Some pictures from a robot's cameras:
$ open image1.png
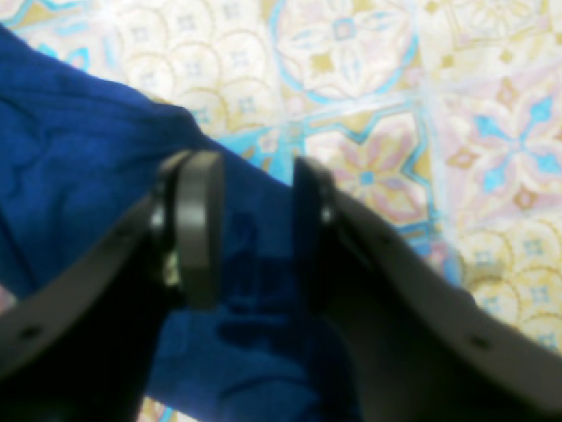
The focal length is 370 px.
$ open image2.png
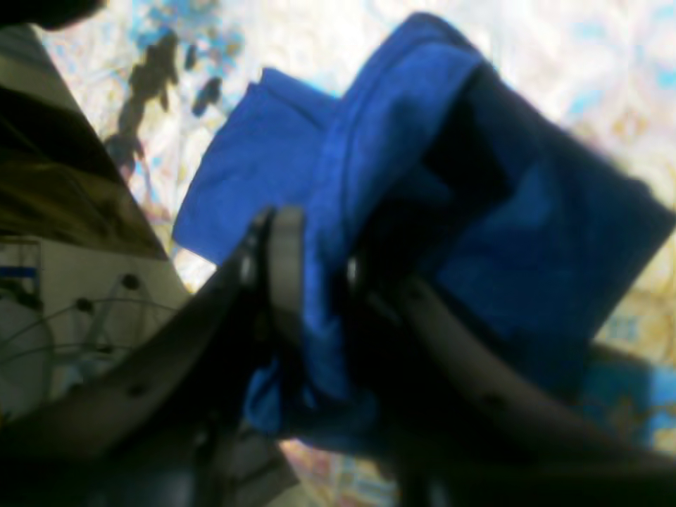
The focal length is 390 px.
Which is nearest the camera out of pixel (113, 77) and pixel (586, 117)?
pixel (586, 117)

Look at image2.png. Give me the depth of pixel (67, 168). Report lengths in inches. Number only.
29.4

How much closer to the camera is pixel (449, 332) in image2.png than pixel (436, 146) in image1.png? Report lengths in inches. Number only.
6.2

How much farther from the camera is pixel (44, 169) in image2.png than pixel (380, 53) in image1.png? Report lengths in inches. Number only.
19.3

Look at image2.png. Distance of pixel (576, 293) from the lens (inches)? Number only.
6.5

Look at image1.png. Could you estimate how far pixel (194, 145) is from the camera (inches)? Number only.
8.6

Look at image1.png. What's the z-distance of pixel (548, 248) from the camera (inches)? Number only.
9.3

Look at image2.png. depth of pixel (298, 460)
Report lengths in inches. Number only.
9.7

